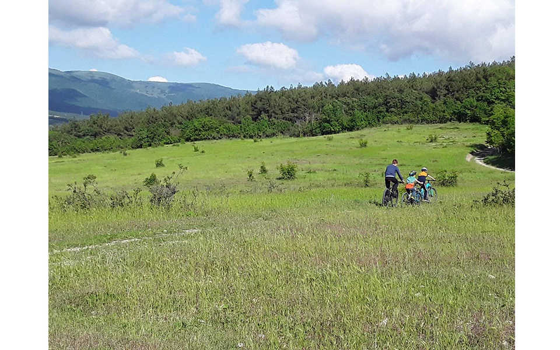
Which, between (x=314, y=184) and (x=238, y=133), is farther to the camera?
(x=238, y=133)

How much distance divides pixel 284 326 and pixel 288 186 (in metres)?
21.7

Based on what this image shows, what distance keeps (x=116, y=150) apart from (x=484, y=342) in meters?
68.3

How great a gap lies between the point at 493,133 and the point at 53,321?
40637mm

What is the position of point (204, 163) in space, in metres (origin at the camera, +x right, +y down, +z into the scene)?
(-6.84, -1.08, 43.16)

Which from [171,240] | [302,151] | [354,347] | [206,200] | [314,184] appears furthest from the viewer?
[302,151]

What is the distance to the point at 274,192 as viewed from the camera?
922 inches

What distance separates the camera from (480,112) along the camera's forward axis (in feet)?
200

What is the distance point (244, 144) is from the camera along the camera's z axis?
199 feet

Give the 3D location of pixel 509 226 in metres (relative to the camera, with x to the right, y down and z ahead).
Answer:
(5.61, 1.25, 11.65)

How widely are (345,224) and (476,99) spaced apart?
61069 mm

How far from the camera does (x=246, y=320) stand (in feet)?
18.2

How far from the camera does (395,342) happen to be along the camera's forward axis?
4828mm

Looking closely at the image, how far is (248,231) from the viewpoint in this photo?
11461 millimetres

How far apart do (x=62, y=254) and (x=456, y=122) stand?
62.0 m

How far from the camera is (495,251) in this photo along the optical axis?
29.1 ft

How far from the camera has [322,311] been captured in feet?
18.9

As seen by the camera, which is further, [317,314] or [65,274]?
[65,274]

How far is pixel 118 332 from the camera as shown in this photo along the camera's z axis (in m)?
5.21

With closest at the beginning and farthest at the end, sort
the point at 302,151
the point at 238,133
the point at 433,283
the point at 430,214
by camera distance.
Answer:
the point at 433,283
the point at 430,214
the point at 302,151
the point at 238,133

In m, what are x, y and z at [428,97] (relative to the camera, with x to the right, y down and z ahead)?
(24.47, -12.74, 78.56)

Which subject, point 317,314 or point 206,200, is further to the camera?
point 206,200

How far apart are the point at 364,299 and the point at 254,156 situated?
41.0m
